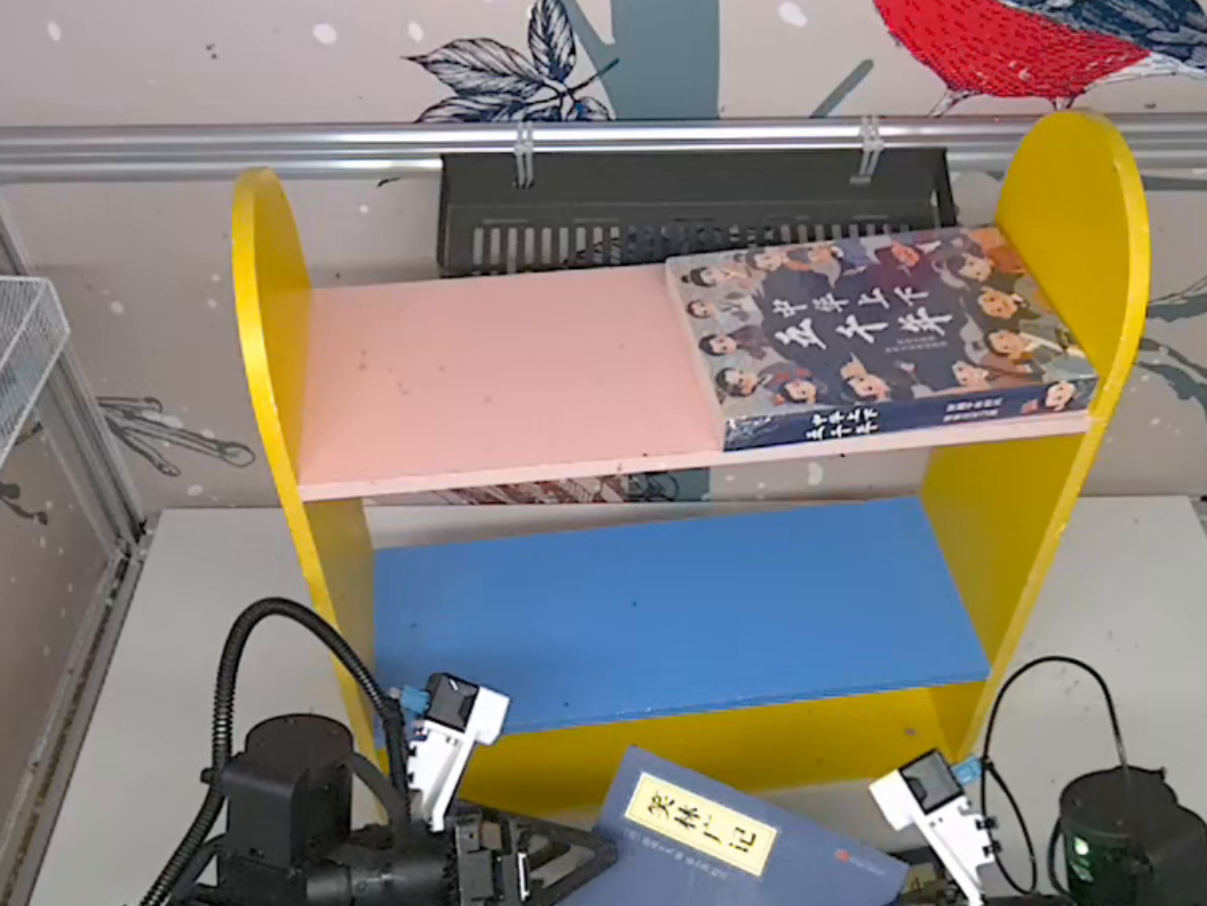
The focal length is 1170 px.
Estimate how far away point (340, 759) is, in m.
0.618
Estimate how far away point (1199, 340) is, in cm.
110.8
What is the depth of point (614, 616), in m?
0.961
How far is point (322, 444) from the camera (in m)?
0.712
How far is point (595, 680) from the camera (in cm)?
91.5
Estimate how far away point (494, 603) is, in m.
0.966
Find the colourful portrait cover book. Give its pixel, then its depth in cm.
(903, 332), 73.4 cm
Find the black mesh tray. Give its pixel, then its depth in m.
(574, 212), 0.962 m
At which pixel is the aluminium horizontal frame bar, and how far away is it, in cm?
(4, 149), 92.6 cm
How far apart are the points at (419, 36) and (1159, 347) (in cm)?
73.7
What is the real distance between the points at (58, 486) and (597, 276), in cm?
64.9
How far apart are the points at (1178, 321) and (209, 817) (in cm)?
96.6
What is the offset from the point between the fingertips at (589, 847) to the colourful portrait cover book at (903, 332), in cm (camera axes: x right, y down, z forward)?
19.8, -32.5, -0.2
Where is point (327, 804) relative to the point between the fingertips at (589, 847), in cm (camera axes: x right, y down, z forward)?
-13.5, -4.7, -11.8
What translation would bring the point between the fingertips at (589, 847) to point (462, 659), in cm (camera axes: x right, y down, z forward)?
-10.3, -11.2, 16.6
